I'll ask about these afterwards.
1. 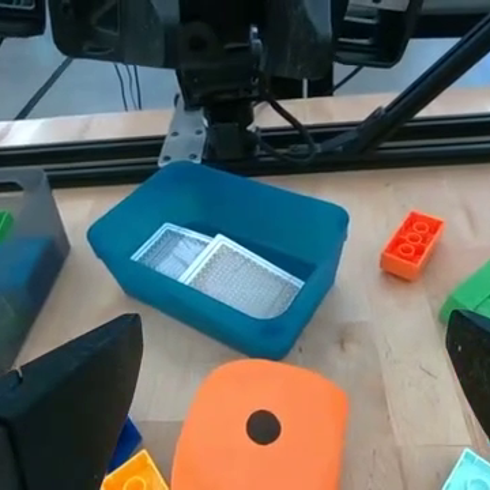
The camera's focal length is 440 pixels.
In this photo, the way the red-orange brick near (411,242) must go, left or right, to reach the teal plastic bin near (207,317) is left.
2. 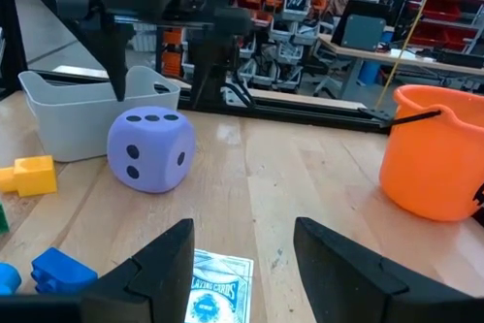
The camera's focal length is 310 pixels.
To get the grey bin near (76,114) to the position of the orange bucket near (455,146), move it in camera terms 41 centimetres to the right, 4 centimetres down and 5 centimetres back.
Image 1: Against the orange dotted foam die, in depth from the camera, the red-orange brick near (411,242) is farther.
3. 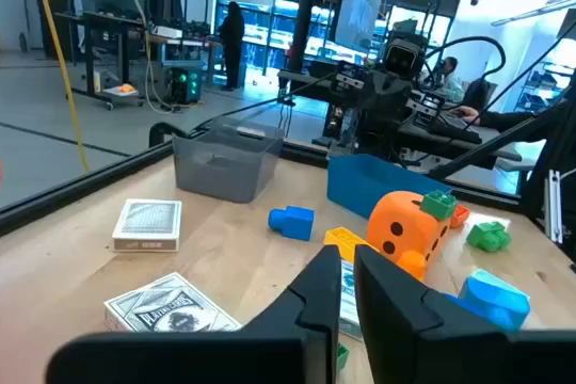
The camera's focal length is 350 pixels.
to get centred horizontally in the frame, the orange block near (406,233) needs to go left.
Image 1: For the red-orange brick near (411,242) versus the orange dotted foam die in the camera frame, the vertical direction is up.
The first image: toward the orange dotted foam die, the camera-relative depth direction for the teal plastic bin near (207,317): closer
